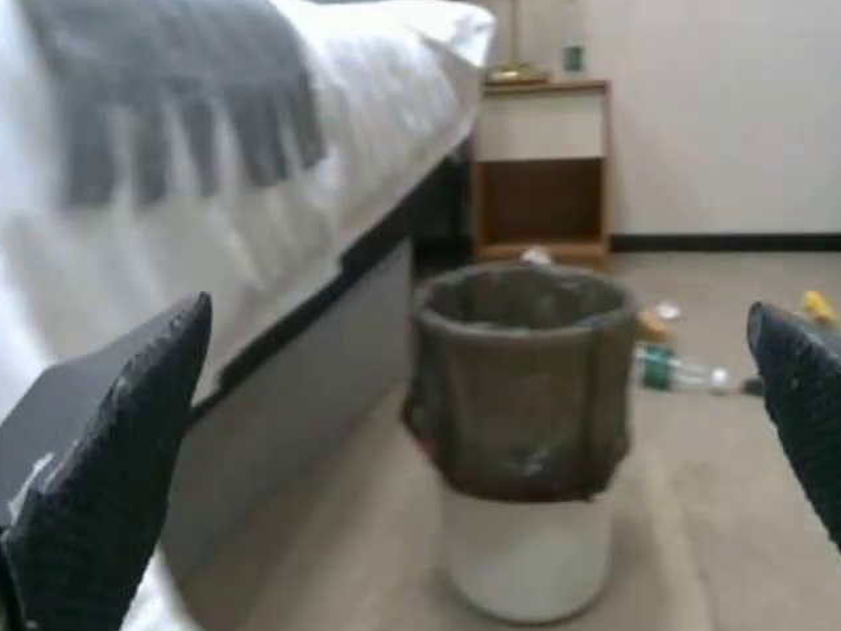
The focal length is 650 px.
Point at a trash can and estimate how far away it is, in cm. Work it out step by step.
Pixel: (516, 409)
Edges: (415, 436), (627, 449)
Apparent size = √((627 − 415)² + (449 − 436)²) = 212 px
Real size ≈ 21.2 cm
Depth = focal length × real size / apparent size = 650 × 21.2 / 212 = 65.0 cm
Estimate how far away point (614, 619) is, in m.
0.66
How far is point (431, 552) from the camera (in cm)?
76.8
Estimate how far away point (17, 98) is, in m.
0.41
